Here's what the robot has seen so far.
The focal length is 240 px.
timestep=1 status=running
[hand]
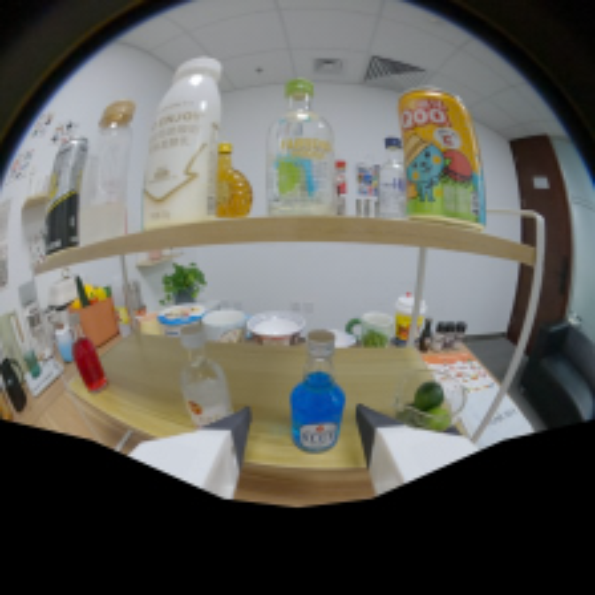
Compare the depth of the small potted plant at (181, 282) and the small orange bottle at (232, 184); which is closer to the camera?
the small orange bottle

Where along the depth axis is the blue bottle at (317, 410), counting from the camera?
5.6 inches

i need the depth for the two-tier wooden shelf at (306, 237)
3.7 inches

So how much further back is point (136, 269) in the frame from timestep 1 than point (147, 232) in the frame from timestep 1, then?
43.6 inches

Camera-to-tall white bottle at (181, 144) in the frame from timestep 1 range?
4.0 inches

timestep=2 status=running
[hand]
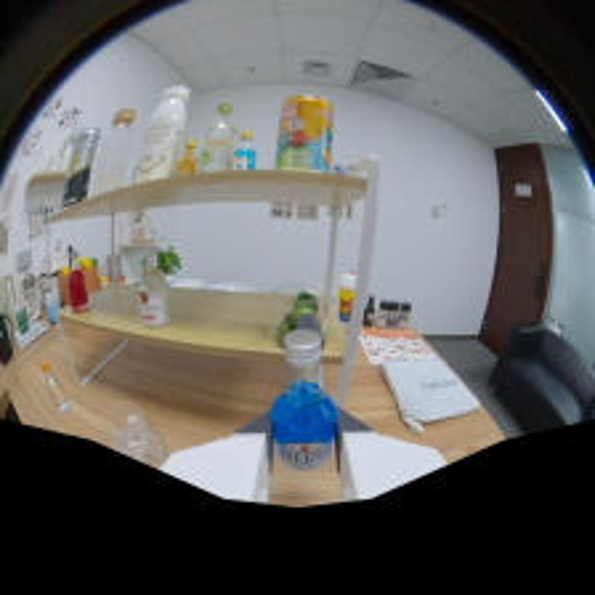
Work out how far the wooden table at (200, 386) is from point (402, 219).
83.5 inches

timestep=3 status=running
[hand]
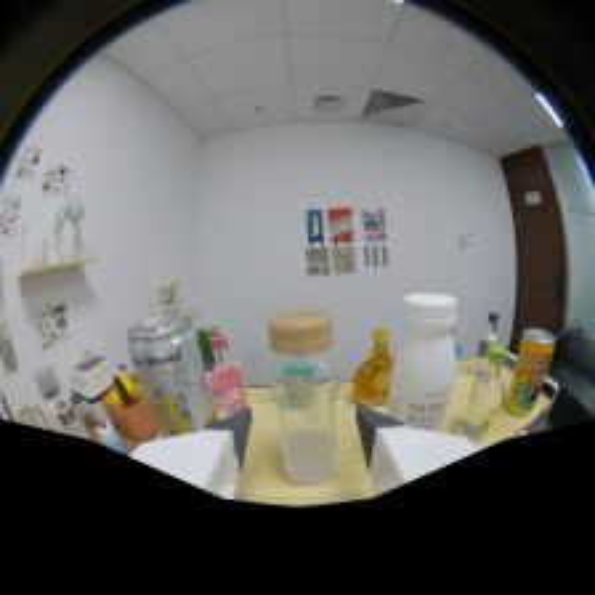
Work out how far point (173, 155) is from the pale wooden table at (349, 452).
77.9 inches

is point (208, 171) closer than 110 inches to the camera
yes

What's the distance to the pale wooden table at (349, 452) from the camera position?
7.2 inches

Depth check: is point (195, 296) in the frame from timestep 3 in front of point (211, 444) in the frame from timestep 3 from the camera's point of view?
no

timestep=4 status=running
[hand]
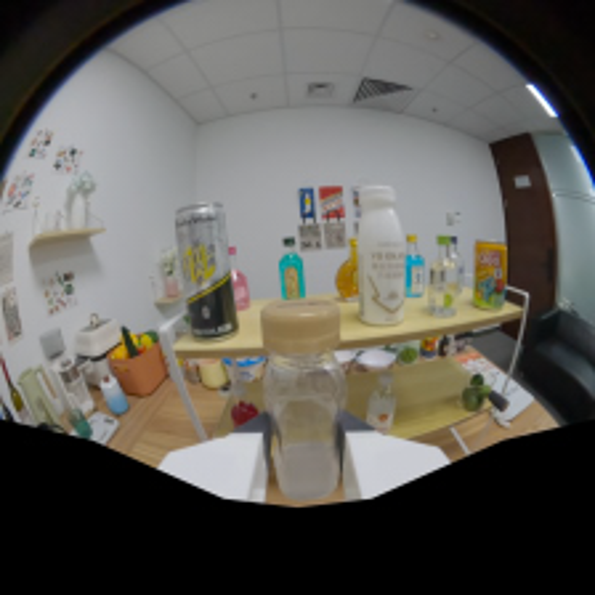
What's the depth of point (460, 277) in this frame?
12.4 inches

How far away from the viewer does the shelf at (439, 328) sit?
8.4 inches

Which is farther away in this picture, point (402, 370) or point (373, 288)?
point (402, 370)

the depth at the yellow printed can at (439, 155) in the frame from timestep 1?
3.4 inches

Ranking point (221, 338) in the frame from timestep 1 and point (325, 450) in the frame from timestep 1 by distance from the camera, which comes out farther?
point (221, 338) in the frame from timestep 1

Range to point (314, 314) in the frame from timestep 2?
8.4 inches

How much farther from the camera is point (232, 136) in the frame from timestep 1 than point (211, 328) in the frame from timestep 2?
54.8 inches

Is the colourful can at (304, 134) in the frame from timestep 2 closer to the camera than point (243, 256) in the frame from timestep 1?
yes

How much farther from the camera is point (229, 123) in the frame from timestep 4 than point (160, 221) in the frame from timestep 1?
63.2 inches

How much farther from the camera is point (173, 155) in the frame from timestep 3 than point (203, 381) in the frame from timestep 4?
25.4 inches

